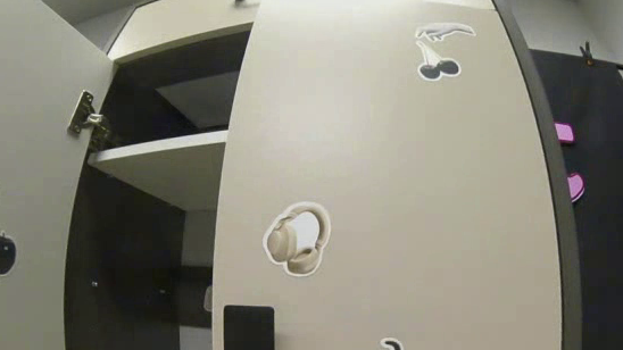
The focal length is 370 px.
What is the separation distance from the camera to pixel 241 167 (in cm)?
28.1

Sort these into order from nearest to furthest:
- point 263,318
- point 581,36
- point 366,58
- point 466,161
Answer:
point 263,318, point 466,161, point 366,58, point 581,36

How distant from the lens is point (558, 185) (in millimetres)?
232

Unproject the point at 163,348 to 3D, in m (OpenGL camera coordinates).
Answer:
(-0.271, -0.327, -0.526)

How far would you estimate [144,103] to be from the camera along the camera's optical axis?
1.694 feet

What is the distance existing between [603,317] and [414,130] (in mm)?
687

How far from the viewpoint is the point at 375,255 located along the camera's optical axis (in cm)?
23.3

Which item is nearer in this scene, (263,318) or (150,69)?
(263,318)

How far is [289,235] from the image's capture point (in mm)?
248

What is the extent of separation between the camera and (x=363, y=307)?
219 millimetres

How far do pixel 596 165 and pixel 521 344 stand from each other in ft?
2.455

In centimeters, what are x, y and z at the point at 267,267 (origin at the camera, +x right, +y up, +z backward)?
(-3.1, -7.1, -24.1)

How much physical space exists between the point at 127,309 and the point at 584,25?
2515mm

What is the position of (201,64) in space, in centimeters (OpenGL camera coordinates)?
(-15.4, 17.9, -47.0)

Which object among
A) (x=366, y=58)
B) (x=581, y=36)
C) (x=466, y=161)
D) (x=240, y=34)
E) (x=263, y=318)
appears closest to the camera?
(x=263, y=318)

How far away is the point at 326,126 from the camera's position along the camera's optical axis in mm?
284

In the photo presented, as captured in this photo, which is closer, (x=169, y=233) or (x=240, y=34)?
(x=240, y=34)

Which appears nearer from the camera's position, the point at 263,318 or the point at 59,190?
the point at 263,318

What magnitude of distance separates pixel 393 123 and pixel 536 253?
0.155m

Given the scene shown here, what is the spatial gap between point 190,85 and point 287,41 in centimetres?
24.6

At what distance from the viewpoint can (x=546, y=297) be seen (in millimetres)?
199

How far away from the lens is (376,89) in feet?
0.965

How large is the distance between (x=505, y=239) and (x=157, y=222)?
528 millimetres
